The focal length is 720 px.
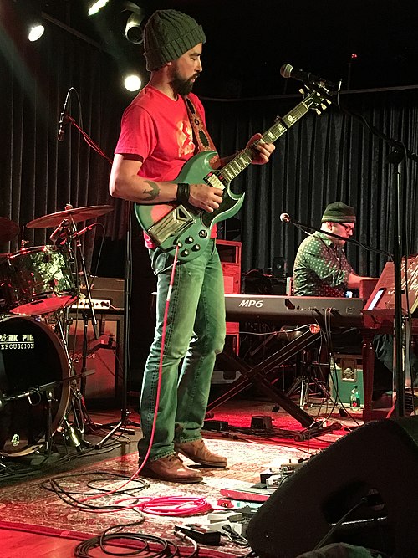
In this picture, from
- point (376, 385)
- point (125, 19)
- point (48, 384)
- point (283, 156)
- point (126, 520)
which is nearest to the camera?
point (126, 520)

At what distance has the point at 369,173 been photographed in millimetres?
8367

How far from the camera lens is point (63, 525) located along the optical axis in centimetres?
218

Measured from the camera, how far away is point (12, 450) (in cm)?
336

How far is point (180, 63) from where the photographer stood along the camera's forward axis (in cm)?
295

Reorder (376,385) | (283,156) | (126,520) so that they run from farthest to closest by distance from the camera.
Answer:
(283,156)
(376,385)
(126,520)

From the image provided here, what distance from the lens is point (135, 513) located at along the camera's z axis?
2.32 m

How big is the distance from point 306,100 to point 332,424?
2069 millimetres

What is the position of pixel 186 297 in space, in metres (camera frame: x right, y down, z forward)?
(-0.09, 0.07, 2.86)

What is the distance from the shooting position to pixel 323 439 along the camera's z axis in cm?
408

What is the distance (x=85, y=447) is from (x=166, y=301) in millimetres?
1217

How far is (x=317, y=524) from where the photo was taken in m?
1.41

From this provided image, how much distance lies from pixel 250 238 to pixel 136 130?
19.4ft

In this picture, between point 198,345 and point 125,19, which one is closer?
point 198,345

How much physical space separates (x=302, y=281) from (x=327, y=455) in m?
4.00

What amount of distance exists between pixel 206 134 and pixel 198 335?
2.85ft

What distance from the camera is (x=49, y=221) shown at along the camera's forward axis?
3826 millimetres

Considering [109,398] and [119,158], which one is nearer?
[119,158]

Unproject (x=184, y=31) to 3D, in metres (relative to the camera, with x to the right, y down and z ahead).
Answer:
(-0.10, -1.01, 2.93)

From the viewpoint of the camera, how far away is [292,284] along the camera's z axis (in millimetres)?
6699

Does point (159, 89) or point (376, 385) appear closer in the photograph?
point (159, 89)

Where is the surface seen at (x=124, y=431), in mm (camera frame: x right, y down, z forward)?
(-488, 885, 4172)

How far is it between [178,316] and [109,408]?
2.90 metres
